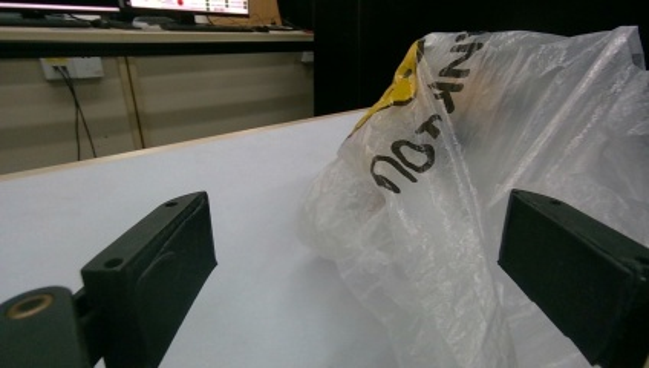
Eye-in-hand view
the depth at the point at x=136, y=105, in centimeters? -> 141.1
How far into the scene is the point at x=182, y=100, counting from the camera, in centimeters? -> 153.7
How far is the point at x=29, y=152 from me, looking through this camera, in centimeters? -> 122.2
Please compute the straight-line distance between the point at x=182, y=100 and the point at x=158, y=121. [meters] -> 0.148
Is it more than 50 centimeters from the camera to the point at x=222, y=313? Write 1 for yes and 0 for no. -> 0
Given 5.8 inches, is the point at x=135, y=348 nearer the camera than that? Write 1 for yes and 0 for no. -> 1
